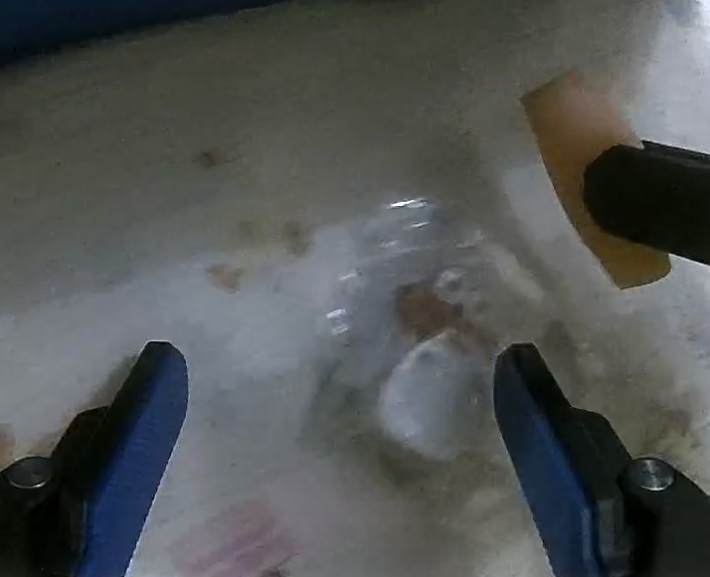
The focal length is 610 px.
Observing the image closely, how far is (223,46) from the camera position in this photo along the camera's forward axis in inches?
5.08

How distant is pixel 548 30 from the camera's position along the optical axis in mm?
155

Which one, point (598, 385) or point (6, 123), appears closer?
point (6, 123)

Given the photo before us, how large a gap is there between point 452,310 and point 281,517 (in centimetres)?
6.1

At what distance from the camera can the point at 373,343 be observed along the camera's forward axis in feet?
0.443

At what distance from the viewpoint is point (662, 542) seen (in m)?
0.067

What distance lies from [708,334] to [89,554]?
16.7 cm

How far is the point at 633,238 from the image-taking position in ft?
0.381

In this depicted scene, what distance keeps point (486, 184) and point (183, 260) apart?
74 mm

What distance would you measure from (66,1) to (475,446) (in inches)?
4.95

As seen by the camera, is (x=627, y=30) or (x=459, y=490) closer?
(x=459, y=490)

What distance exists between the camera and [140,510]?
0.093 meters

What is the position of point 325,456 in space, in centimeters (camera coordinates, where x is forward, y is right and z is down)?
(13.0, -0.6, 3.7)

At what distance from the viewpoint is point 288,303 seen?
13.1 centimetres

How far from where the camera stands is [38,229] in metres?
0.116

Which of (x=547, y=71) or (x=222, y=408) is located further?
(x=547, y=71)

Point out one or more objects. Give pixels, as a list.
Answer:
- crumpled clear plastic wrapper [408, 310]

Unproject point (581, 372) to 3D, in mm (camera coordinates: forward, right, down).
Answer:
(149, 57, 23)
